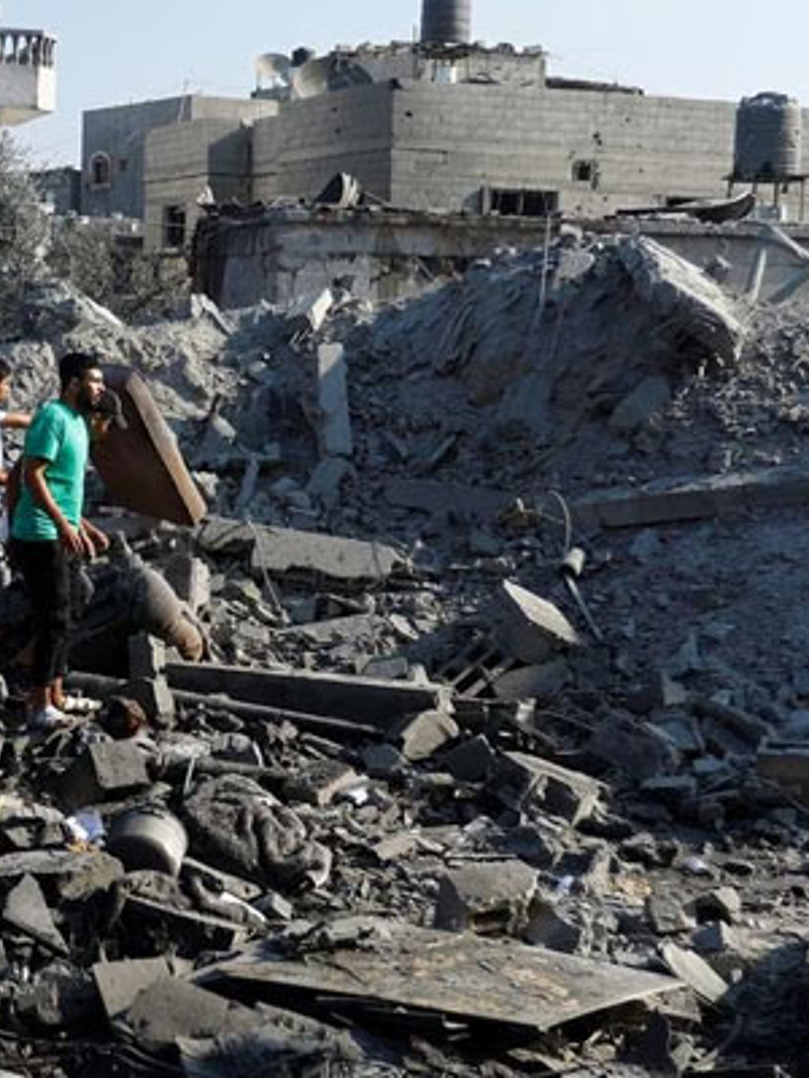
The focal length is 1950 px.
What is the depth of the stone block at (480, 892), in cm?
620.7
